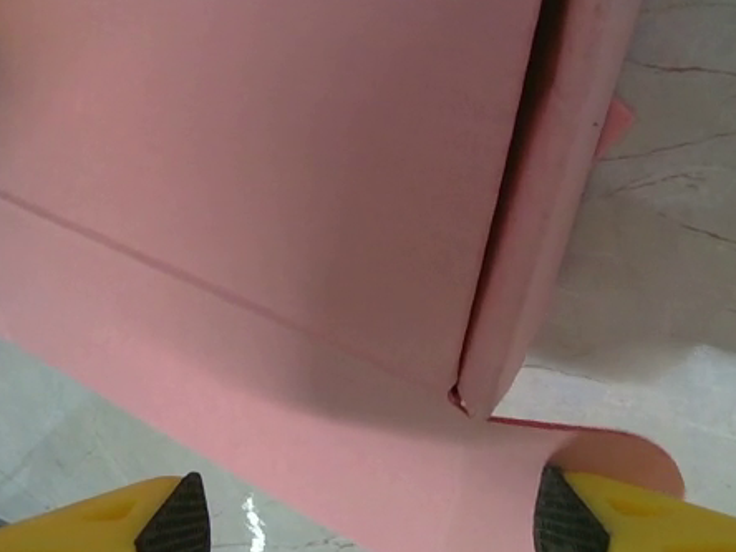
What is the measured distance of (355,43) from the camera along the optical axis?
7.9 centimetres

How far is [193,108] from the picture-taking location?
3.67 inches

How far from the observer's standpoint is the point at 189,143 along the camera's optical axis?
9.6 cm

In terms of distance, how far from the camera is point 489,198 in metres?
0.079

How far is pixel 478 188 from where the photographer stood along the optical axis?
0.079 meters

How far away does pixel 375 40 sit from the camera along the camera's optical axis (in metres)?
0.078

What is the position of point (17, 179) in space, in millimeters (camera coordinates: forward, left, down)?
(118, 64, -18)

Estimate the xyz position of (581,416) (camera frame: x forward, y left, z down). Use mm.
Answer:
(128, -42, 28)

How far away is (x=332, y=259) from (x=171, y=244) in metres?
0.030

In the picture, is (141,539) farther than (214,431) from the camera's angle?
No

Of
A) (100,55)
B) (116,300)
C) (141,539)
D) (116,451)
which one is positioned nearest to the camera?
(141,539)

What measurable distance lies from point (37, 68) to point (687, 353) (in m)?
0.119

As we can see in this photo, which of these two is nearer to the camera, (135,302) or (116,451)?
(135,302)

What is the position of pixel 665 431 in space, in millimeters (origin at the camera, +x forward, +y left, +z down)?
(121, -55, 29)

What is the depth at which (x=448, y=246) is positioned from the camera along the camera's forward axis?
0.274 feet

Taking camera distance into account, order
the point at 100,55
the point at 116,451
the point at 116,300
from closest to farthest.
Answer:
the point at 100,55
the point at 116,300
the point at 116,451

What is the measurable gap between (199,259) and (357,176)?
0.033 m

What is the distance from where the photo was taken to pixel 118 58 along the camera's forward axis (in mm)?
96

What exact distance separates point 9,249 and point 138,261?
1.43 inches

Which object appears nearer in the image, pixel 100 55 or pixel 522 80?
pixel 522 80

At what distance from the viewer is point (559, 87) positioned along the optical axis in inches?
2.88

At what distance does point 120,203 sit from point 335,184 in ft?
0.138

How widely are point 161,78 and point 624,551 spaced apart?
0.277 ft
